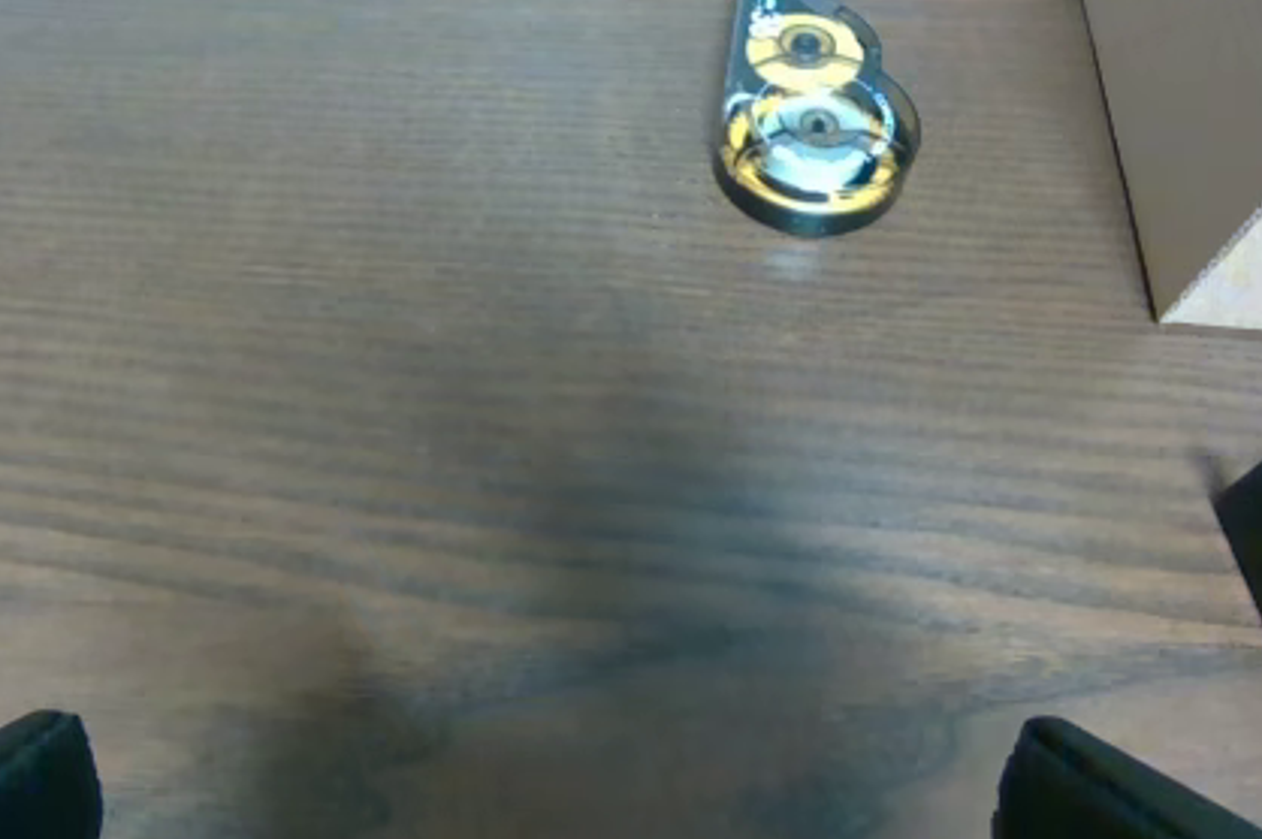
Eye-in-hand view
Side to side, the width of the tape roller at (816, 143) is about 0.045 m.
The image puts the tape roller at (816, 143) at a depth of 0.227 m.
